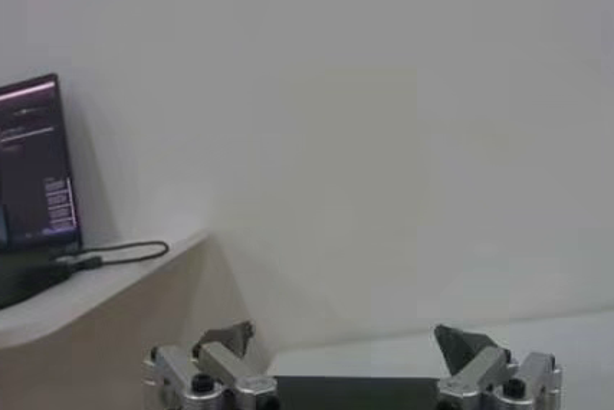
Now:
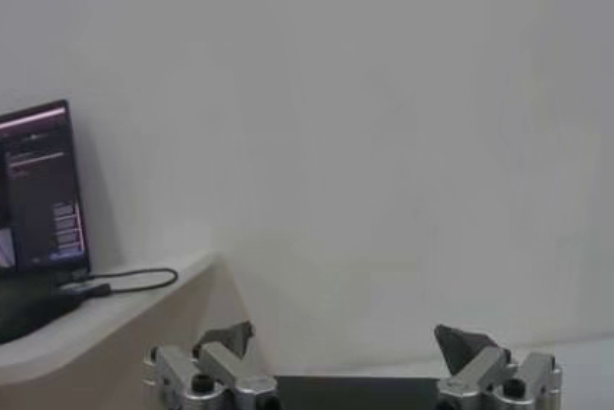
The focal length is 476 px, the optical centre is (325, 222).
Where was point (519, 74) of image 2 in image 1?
[513, 47]
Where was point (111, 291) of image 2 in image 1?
[102, 263]
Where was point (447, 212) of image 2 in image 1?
[440, 187]
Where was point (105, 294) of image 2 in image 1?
[97, 266]
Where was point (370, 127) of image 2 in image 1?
[363, 101]
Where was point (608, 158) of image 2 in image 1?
[601, 133]
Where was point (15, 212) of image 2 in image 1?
[5, 187]
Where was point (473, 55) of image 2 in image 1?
[467, 28]
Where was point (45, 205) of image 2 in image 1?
[36, 180]
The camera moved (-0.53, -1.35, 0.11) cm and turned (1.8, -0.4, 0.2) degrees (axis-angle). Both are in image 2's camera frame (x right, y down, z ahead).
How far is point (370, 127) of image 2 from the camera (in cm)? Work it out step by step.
Same point in image 1: (363, 101)
Lens distortion: small
Corrected for the turn = (363, 101) rotated by (-1.8, 0.4, -0.2) degrees = (366, 117)
Parallax in y = 117 - 127 = -10 px
Pixels from centre = 117 - 222 = -105 px
Depth = (focal length · move down - pixels from centre · move ahead) / parallax = (476 · (-1.35) - (-105) · 0.11) / (-10) = (-642.6 - (-11.55)) / (-10) = -631.05 / (-10) = 63.1 cm
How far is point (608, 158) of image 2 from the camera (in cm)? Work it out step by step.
Same point in image 1: (601, 133)
Lens distortion: small
Corrected for the turn = (601, 133) rotated by (-1.8, 0.4, -0.2) degrees = (604, 147)
Parallax in y = 147 - 158 = -11 px
Pixels from centre = 147 - 222 = -75 px
Depth = (focal length · move down - pixels from centre · move ahead) / parallax = (476 · (-1.35) - (-75) · 0.11) / (-11) = (-642.6 - (-8.25)) / (-11) = -634.35 / (-11) = 57.7 cm
